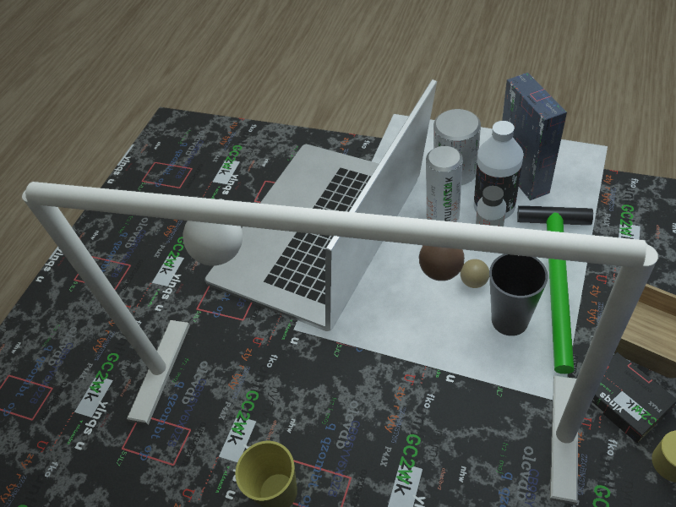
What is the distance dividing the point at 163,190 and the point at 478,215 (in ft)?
1.848

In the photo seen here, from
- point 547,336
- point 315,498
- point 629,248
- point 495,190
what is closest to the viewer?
point 629,248

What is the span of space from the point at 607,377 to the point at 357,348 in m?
0.332

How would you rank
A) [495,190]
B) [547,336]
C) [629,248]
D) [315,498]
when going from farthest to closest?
[495,190] > [547,336] > [315,498] > [629,248]

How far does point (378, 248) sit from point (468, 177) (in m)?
0.200

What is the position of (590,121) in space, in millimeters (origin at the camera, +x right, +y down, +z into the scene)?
(794, -417, 2011)

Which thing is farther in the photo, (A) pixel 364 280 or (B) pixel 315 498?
(A) pixel 364 280

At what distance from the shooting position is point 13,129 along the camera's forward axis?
7.631 feet

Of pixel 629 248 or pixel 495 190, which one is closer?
pixel 629 248

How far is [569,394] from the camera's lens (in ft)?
2.691

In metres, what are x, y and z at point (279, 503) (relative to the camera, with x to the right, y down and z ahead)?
(-0.068, 0.291, 0.743)

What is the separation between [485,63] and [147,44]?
1.336m

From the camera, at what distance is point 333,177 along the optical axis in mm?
1104

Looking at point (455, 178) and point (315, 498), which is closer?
point (315, 498)

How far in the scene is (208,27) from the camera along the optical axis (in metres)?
2.593

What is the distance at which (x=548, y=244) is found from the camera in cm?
50.7

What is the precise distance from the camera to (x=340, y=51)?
2.390 m

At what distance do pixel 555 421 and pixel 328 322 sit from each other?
1.064ft

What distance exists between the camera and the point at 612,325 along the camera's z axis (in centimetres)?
56.8

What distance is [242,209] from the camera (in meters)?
0.566

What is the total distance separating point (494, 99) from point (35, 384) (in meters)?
1.688

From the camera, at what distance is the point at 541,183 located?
39.86 inches

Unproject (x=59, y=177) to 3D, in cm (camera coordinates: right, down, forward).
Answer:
(-93.1, -25.3, 213.5)
